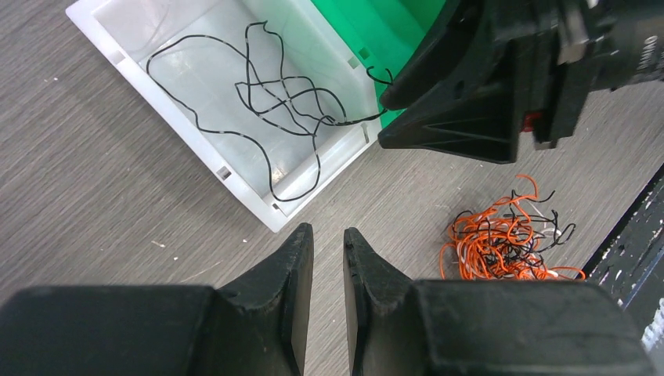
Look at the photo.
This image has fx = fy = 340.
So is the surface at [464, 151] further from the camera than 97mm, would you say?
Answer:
yes
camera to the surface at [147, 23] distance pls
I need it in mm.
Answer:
about 231mm
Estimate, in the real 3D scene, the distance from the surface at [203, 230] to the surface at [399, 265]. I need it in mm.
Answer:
about 179mm
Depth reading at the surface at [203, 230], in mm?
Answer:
about 277mm
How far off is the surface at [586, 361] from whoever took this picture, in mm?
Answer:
about 30mm
